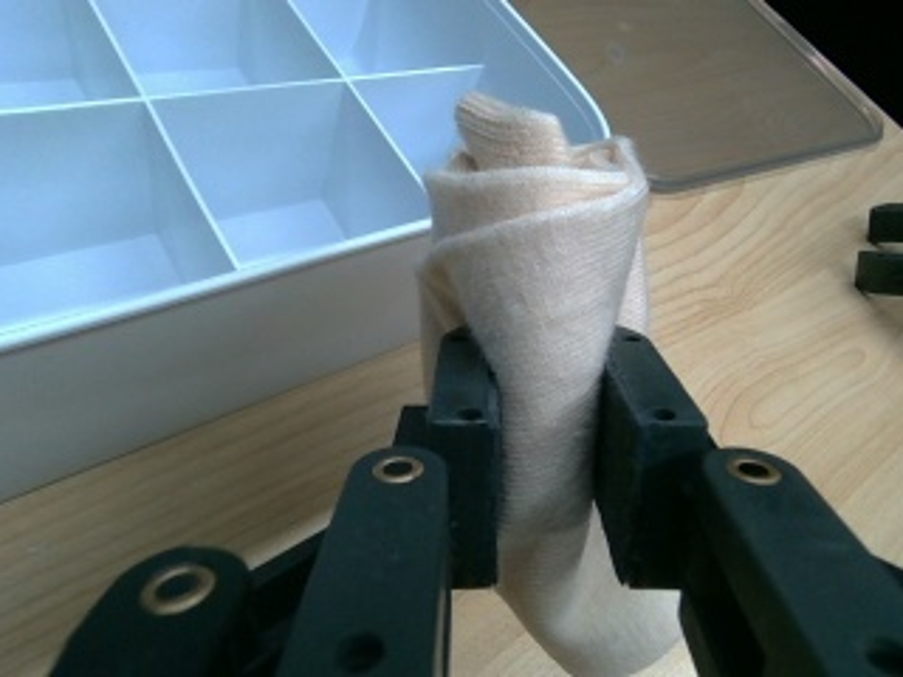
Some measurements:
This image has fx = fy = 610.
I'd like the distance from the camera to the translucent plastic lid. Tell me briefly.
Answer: Roughly 41.0 cm.
